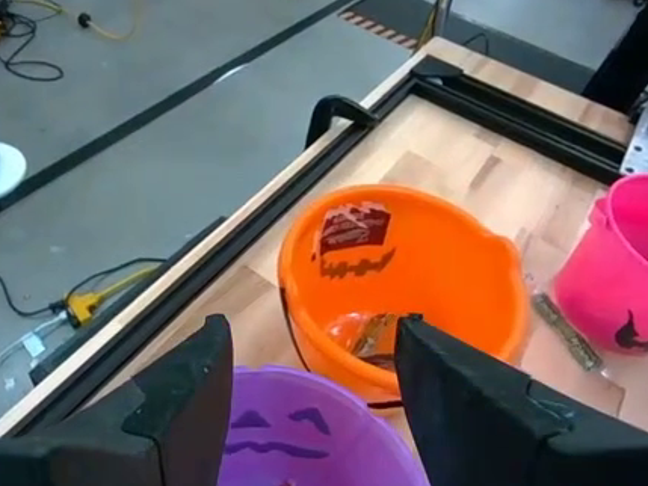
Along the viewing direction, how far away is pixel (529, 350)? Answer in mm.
about 477 millimetres
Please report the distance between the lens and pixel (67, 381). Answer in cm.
about 36.5 centimetres
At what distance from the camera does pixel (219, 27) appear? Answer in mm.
about 2411 millimetres
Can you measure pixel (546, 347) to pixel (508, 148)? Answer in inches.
about 11.7 inches
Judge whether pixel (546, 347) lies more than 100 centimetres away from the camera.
no
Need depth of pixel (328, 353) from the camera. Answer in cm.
about 28.8 centimetres
